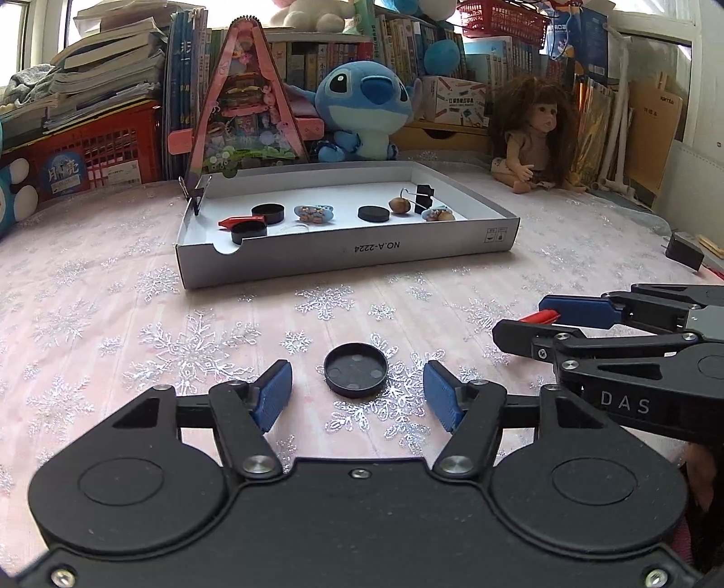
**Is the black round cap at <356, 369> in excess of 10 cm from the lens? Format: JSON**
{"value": true}

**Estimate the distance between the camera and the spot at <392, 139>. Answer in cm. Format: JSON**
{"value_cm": 56.0}

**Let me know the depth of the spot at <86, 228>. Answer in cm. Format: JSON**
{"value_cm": 31.2}

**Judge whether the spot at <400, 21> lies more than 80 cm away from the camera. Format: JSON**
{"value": false}

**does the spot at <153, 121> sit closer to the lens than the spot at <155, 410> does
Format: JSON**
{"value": false}

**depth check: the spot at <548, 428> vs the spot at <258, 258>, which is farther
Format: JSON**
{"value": "spot at <258, 258>"}

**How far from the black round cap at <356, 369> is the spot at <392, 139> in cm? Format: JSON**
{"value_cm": 49.3}

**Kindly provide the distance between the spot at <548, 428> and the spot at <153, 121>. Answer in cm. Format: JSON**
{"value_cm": 57.8}

